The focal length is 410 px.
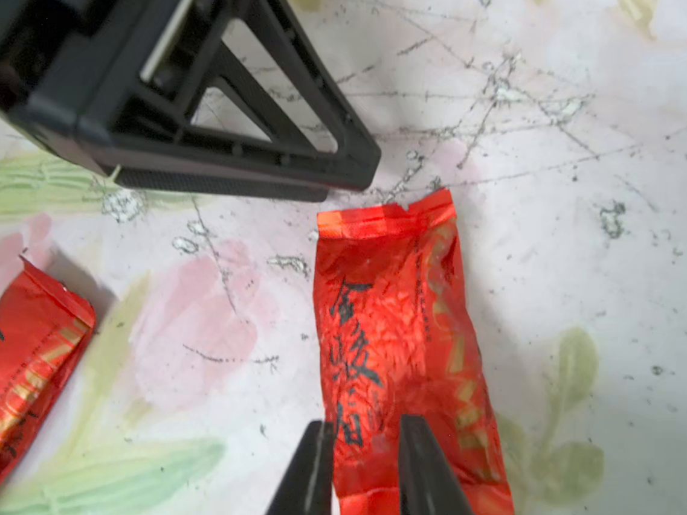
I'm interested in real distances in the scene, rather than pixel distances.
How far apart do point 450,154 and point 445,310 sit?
71mm

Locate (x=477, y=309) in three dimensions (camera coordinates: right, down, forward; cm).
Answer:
(5.0, 1.7, 15.2)

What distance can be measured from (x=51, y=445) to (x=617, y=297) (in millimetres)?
242

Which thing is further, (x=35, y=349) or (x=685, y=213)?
(x=35, y=349)

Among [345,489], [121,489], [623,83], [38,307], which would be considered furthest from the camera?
[38,307]

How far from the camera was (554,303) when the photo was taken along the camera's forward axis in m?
0.144

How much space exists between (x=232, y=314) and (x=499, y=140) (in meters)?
0.133

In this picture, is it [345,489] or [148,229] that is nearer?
[345,489]

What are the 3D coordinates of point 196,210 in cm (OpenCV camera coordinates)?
(-7.2, -2.3, 20.2)

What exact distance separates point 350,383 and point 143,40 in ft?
0.335

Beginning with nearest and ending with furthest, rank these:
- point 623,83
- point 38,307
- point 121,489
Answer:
point 623,83
point 121,489
point 38,307

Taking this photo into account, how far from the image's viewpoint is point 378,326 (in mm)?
129

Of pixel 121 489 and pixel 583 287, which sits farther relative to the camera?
pixel 121 489

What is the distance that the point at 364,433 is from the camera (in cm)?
12.6

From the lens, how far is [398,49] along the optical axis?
185mm

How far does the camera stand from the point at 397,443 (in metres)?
0.124

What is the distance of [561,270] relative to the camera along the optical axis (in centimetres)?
14.5

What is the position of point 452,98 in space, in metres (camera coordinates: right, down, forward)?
(0.049, -0.066, 0.171)

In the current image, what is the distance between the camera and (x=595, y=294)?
0.460 ft

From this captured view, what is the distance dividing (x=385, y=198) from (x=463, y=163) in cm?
3.5

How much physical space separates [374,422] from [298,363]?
0.051 metres

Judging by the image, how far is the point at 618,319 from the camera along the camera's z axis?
136mm

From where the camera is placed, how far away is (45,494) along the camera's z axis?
19.3 centimetres
